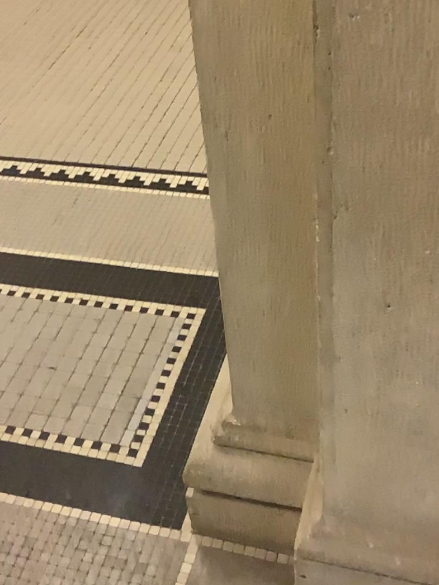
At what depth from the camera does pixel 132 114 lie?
2871 millimetres

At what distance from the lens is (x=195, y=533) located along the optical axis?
1655 millimetres

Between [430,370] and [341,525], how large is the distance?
0.36 metres

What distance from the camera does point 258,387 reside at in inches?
57.9

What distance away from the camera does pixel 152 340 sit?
2077 mm

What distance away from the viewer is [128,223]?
242cm

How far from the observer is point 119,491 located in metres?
1.77

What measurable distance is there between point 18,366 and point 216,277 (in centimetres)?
78

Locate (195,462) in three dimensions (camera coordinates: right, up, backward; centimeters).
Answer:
(-4, -29, -157)

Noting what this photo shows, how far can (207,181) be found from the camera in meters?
1.27

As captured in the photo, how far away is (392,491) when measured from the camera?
130 centimetres

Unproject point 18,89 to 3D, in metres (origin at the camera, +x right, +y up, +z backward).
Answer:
(-0.71, 0.72, -3.08)

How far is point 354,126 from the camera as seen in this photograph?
915mm

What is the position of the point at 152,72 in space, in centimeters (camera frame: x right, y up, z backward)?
(-23, 77, -309)

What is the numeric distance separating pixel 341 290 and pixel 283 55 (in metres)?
0.30
